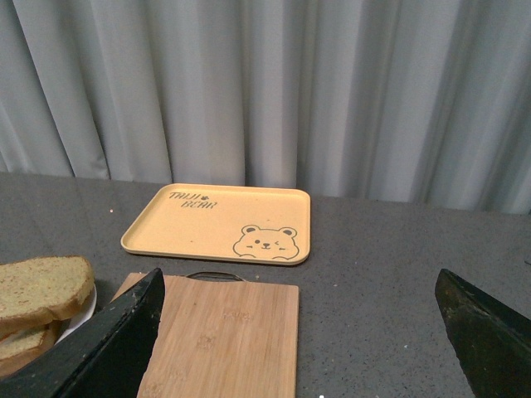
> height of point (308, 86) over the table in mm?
Approximately 214 mm.
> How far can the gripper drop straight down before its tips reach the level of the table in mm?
Approximately 262 mm.
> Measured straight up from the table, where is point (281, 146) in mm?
Approximately 105 mm.
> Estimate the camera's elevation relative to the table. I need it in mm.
Approximately 331 mm.
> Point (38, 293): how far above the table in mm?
Approximately 73 mm.
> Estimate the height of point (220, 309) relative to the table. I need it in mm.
Approximately 20 mm.
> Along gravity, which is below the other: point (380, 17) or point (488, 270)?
Point (488, 270).
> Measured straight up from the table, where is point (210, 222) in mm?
Approximately 0 mm.
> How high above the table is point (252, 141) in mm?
Approximately 104 mm.
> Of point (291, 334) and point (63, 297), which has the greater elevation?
Point (63, 297).
